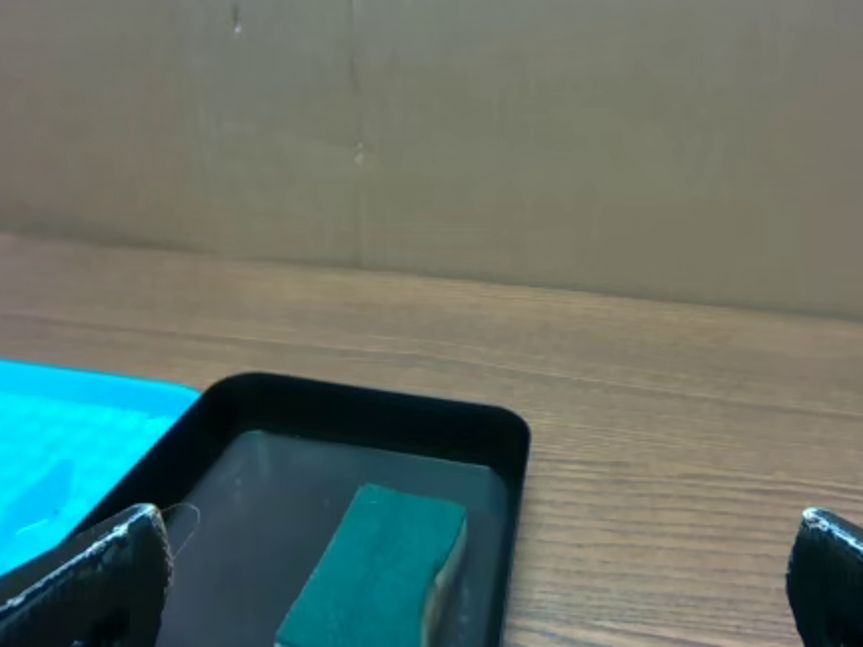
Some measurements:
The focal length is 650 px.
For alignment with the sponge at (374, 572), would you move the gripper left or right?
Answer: Left
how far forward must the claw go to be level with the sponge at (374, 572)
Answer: 13.0 cm
